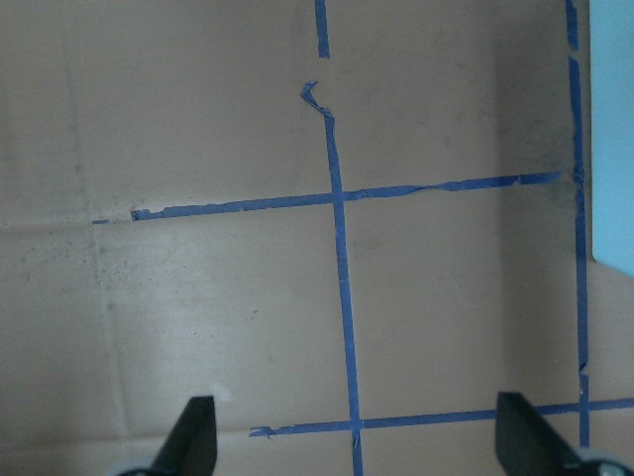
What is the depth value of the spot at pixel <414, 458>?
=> 19.3 inches
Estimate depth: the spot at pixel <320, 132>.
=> 17.8 inches
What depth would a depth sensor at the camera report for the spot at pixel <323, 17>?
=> 17.3 inches
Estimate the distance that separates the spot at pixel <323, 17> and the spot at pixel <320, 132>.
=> 4.3 inches
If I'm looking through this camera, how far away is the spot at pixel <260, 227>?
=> 18.3 inches
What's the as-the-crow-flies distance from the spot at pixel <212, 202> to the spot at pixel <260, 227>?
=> 2.1 inches
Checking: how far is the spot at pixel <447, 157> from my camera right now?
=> 17.8 inches
